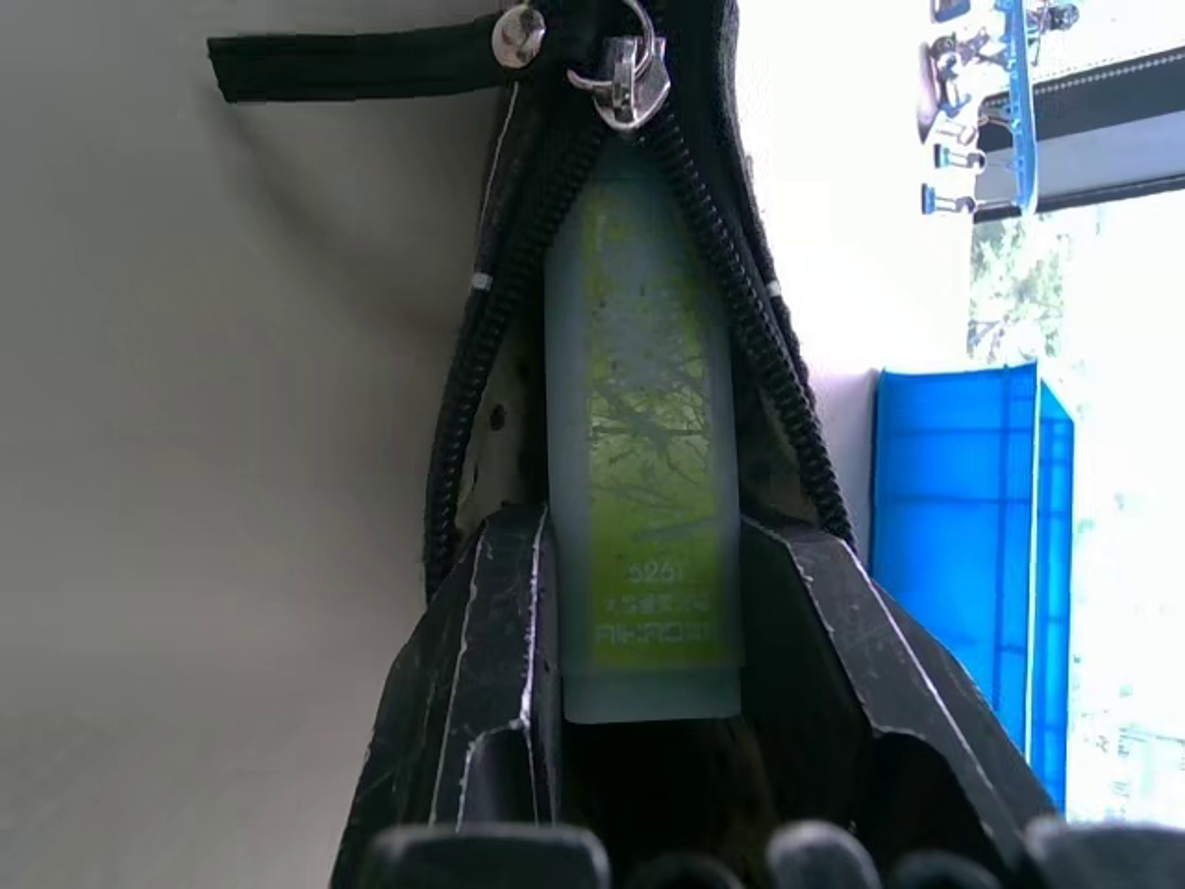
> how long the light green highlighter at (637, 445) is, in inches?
2.6
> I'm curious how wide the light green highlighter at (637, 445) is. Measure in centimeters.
2.3
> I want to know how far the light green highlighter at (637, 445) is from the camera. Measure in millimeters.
89
